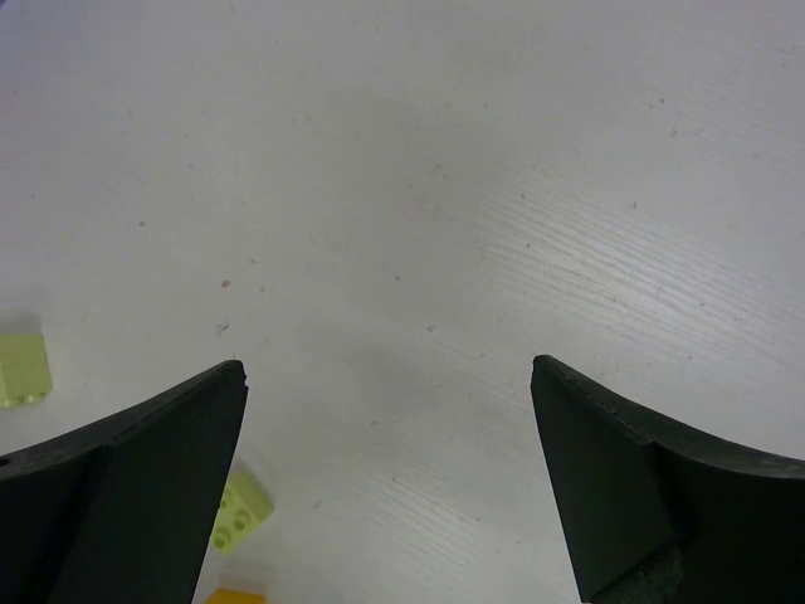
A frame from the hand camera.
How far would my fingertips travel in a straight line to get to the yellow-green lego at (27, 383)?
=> about 11.1 in
